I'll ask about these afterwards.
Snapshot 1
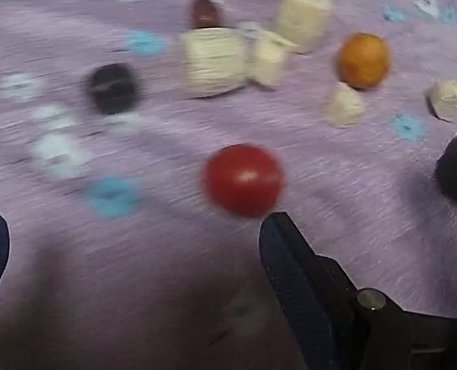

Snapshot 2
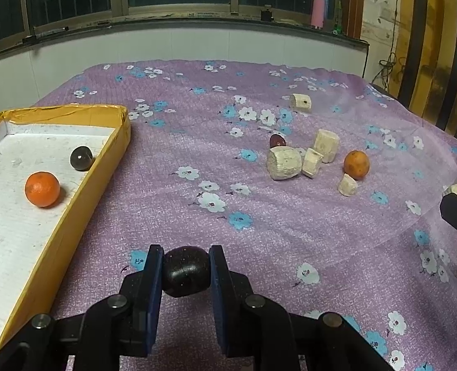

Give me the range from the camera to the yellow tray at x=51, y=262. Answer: Roughly 12.3 centimeters
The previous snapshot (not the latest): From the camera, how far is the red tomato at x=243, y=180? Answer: Roughly 15.1 centimeters
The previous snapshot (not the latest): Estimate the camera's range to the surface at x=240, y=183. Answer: Roughly 15.1 centimeters
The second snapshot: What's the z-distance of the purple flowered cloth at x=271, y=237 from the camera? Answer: Roughly 19.5 centimeters
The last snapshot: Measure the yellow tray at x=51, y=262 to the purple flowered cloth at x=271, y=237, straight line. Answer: Roughly 15.7 centimeters
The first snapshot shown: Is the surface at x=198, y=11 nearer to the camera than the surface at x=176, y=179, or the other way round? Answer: The surface at x=176, y=179
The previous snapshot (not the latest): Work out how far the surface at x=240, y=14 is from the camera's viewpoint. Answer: Roughly 23.9 centimeters
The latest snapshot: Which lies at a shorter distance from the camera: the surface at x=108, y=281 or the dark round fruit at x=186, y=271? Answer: The dark round fruit at x=186, y=271
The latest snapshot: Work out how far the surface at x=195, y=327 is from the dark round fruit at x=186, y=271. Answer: Roughly 6.0 centimeters
